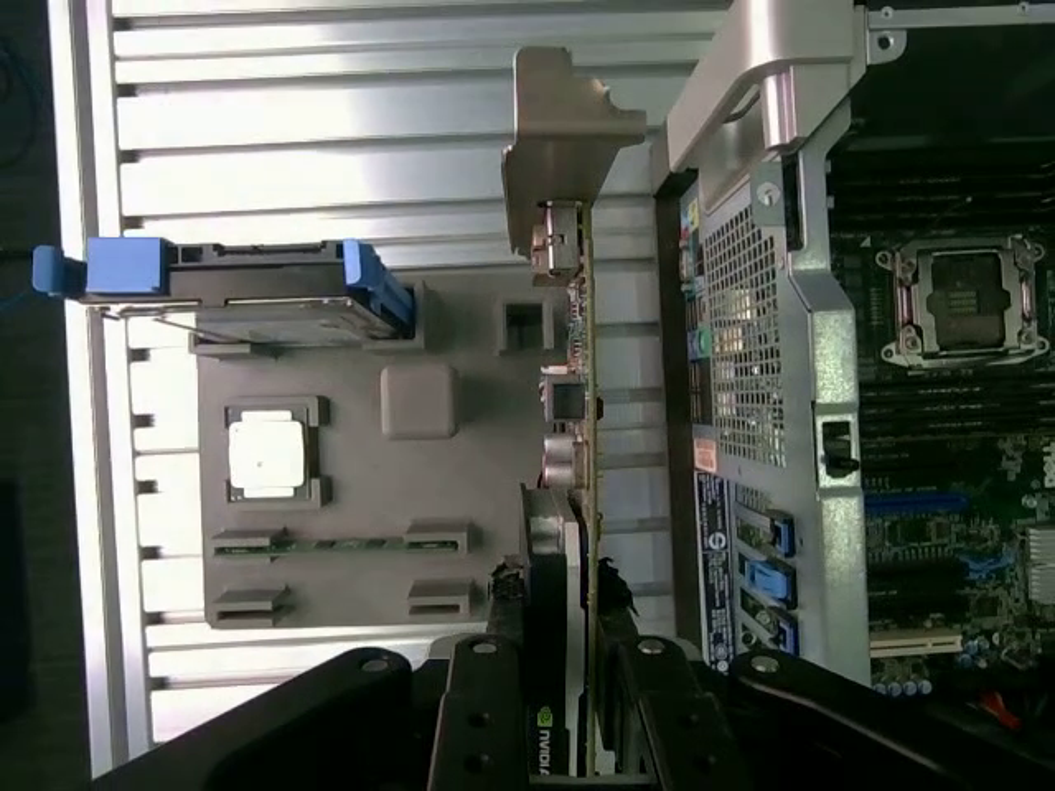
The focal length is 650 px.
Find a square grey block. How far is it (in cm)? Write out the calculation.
Location: (416, 388)
Endpoints: (418, 363), (418, 439)
Apparent span = 439 - 363 = 76 px
Real span ~ 2.9 cm
Distance = focal length * real span / apparent span = 650 * 2.9 / 76 = 24.8 cm
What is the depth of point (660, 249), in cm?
38.3
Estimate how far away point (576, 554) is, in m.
0.14
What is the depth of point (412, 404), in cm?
25.1
